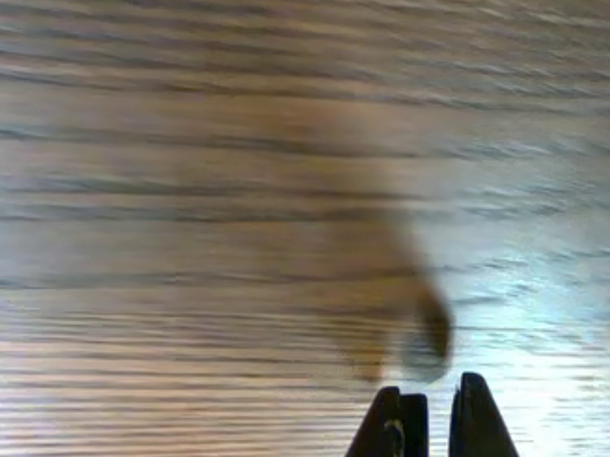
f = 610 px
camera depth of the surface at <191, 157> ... 0.08 m
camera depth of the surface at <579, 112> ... 0.08 m
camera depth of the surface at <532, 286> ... 0.09 m
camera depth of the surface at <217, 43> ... 0.07 m
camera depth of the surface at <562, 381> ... 0.10 m
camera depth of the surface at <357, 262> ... 0.09 m
